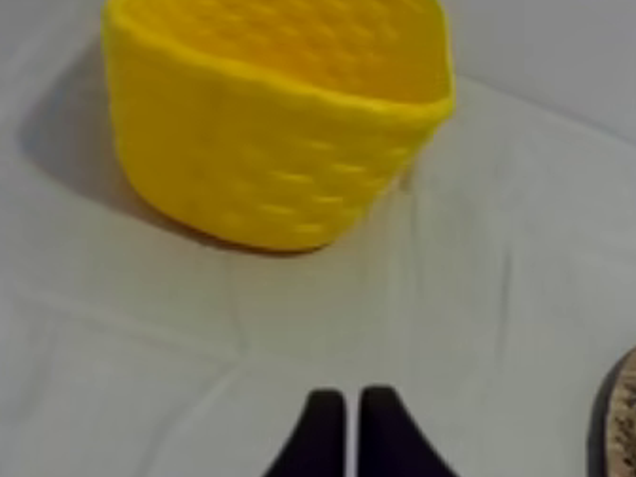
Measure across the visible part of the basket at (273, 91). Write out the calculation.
Actual span ≈ 18.0 cm
Opposite edges: (100, 34), (426, 143)
Apparent span = sqrt((426 - 100)^2 + (143 - 34)^2) = 344 px
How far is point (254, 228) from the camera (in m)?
0.410
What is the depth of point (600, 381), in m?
0.435
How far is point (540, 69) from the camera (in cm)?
66.8
